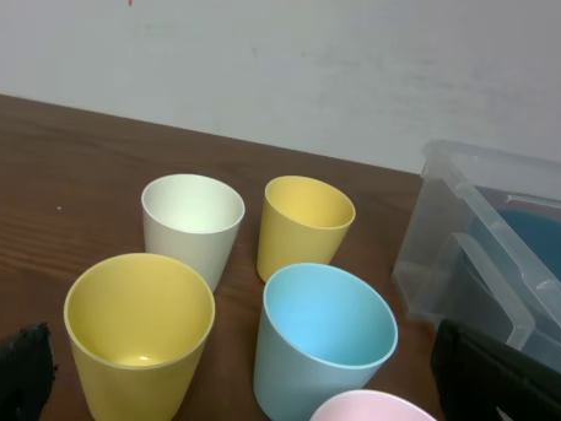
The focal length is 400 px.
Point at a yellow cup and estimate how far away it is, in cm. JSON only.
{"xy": [309, 210], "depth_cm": 35.8}
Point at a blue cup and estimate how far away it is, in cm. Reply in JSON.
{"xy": [328, 329], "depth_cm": 27.1}
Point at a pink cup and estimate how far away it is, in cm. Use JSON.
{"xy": [375, 400], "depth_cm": 20.2}
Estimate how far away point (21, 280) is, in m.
0.313
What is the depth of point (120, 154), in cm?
51.4
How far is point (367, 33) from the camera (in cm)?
50.1
